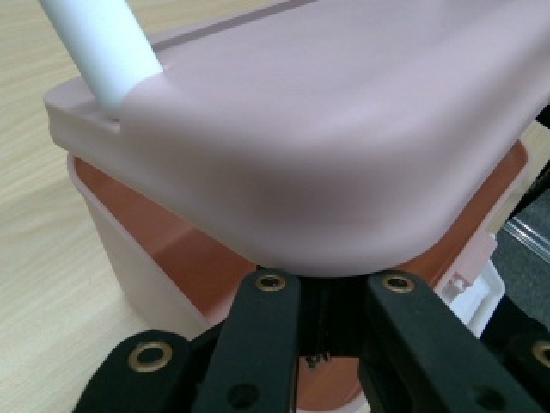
<question>What's the camera's distance to point (171, 246)? Round it. Answer in a sentence.</question>
<answer>Looking through the camera, point (171, 246) is about 11 in away.</answer>
<question>Depth estimate for the box at (174, 250), please. Round it. Answer in a sentence.</question>
<answer>The depth at the box at (174, 250) is 11 in.</answer>
<question>How far off is point (12, 88) from whoever took this picture? Round it. Answer in a sentence.</question>
<answer>Point (12, 88) has a depth from the camera of 14 in.</answer>
<question>What is the true 3D distance from point (488, 124) to the box at (174, 250)? Round it. Answer in a sentence.</question>
<answer>Point (488, 124) and the box at (174, 250) are 9 in apart.</answer>
